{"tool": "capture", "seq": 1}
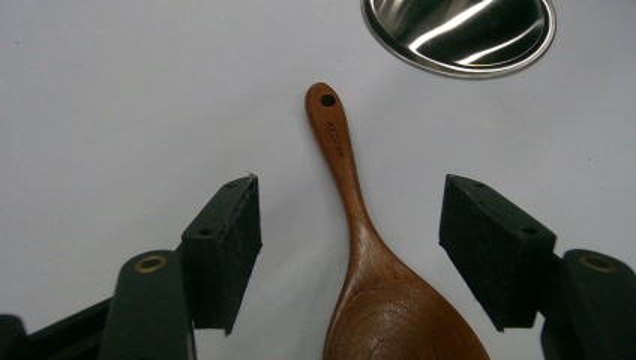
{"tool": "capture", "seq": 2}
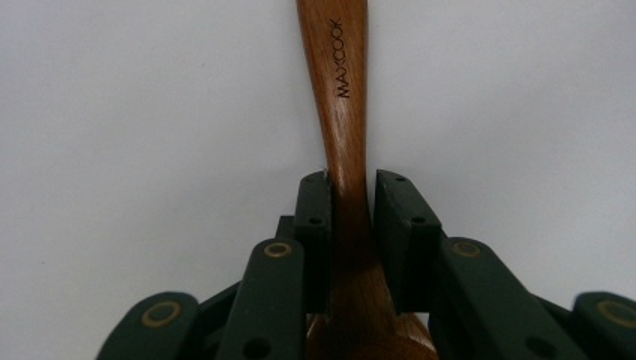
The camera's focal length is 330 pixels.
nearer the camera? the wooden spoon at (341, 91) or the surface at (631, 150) The wooden spoon at (341, 91)
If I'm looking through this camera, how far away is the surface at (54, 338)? 106 mm
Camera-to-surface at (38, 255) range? 107 mm
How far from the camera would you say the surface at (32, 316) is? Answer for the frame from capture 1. 161 mm
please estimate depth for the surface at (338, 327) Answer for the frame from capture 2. 85 mm
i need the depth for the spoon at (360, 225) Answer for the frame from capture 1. 167 mm
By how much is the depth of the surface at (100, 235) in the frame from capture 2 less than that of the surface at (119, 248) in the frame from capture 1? 67 mm
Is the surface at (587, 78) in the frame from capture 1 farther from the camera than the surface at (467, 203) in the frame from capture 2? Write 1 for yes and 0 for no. 1
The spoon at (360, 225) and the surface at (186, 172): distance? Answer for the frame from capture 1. 108 mm
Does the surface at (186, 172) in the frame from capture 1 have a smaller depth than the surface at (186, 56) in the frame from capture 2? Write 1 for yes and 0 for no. 0
